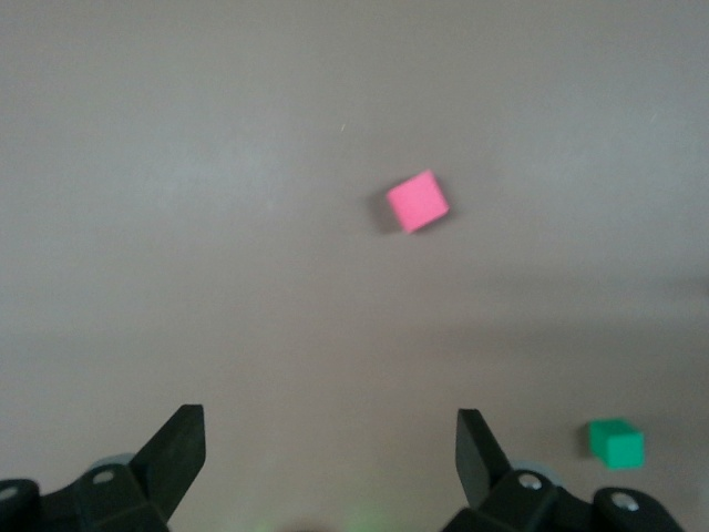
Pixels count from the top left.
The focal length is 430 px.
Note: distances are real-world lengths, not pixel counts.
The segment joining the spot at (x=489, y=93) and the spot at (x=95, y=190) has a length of 581 mm.
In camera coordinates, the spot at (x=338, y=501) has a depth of 679 mm.
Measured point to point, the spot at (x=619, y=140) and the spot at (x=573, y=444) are 459 mm apart.
